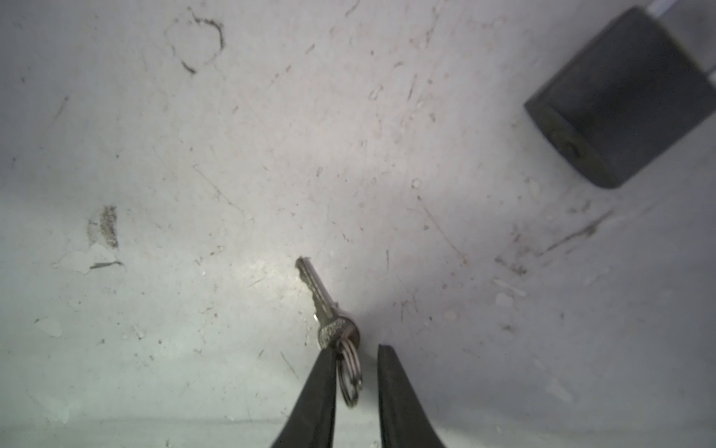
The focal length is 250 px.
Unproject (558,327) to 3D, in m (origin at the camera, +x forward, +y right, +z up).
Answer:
(0.084, 0.068, -0.035)

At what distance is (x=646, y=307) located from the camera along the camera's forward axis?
0.256 ft

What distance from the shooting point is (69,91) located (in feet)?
0.35

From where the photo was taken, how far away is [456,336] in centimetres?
9.0

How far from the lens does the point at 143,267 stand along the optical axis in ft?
0.37

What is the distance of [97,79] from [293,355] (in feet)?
0.44

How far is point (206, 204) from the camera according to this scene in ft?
0.33

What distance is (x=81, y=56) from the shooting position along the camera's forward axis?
0.10 metres

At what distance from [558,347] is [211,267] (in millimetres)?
133

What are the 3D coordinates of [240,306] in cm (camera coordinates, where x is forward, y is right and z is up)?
(10.6, -4.8, -3.5)

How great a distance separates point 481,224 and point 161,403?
0.539 ft

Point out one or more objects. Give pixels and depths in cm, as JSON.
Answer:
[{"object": "small silver key", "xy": [316, 288], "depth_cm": 9.8}, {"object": "black padlock", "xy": [619, 105], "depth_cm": 6.3}]

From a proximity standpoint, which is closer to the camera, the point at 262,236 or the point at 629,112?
the point at 629,112

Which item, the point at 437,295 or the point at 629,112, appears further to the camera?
the point at 437,295

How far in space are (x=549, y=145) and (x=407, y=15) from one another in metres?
0.06

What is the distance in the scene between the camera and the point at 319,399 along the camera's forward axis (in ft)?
0.23

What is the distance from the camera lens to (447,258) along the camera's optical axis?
0.286 feet
